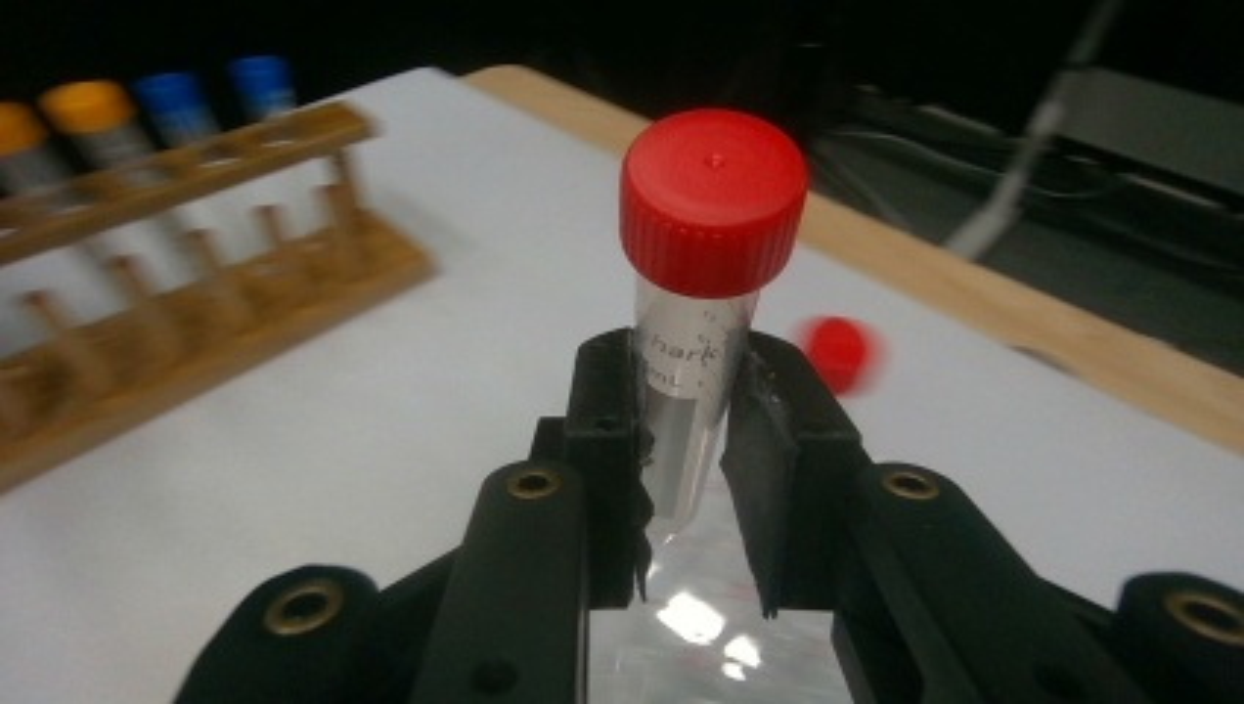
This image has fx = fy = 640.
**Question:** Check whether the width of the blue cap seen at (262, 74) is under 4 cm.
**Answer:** Yes.

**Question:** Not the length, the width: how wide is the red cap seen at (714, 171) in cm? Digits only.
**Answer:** 1.7

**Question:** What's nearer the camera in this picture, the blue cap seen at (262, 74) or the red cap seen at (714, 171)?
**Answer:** red cap

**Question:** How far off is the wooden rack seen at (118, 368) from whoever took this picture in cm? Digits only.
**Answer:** 29.5

